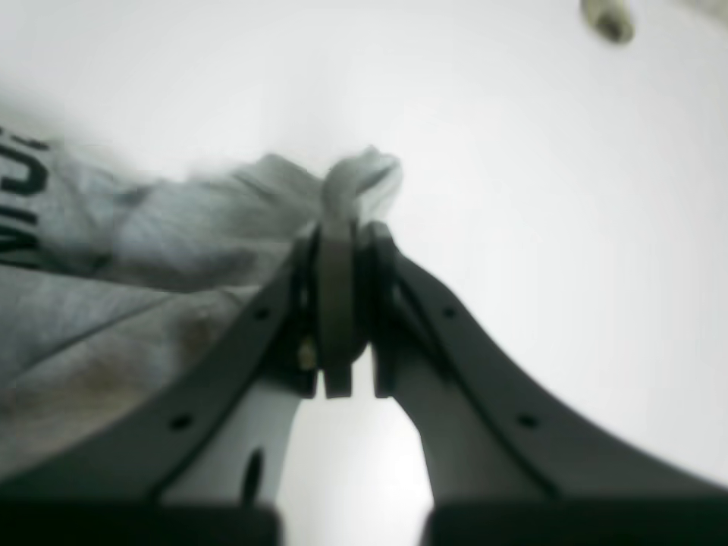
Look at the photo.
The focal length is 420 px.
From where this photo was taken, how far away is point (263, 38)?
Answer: 32.1 cm
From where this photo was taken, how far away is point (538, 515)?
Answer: 3.8 cm
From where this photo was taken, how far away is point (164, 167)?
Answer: 26.9 cm
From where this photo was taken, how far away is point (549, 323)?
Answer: 32.5 cm
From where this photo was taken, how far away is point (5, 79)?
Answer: 25.5 cm
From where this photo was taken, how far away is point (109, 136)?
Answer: 26.4 cm
